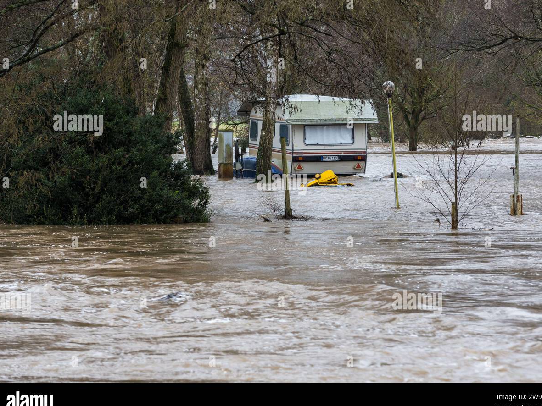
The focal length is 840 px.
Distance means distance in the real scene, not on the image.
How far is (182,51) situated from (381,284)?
1041 cm

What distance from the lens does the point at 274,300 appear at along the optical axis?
327 inches

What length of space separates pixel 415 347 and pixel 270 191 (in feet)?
66.8

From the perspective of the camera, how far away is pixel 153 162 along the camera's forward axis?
631 inches

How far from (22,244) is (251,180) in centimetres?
2023

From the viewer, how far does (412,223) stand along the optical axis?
56.0ft

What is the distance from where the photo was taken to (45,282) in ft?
30.3

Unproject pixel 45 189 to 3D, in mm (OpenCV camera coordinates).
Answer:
(-4090, -254, 15242)

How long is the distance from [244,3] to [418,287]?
9334mm

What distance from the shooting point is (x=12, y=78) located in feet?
56.2

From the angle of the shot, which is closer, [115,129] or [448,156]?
[115,129]

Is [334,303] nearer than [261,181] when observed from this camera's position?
Yes

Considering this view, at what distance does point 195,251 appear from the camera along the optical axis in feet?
39.5

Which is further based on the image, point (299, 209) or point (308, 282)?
point (299, 209)

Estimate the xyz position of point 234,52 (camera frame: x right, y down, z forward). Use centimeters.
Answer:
(-112, -468, 2596)

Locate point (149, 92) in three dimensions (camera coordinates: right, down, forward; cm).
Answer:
(-300, -274, 2073)

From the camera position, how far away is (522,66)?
39922 mm

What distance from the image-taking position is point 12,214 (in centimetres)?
1567

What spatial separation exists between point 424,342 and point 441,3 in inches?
431

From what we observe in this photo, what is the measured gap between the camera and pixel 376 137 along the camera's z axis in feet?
260

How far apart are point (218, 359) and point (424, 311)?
7.62ft
